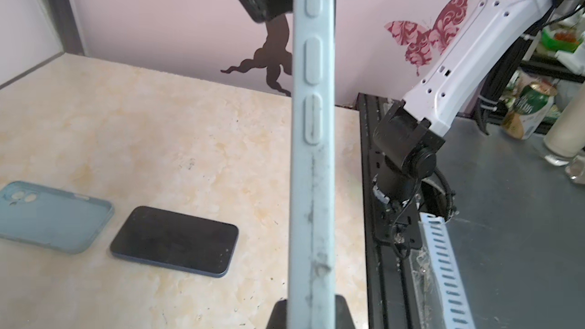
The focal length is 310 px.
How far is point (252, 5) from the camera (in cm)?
8.6
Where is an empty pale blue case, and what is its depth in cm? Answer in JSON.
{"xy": [41, 214], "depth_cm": 40.3}
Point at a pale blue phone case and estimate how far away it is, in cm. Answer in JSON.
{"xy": [312, 166], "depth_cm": 7.1}
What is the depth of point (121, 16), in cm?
73.3
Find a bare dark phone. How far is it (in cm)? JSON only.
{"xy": [174, 239], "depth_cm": 39.7}
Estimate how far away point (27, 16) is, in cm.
67.3
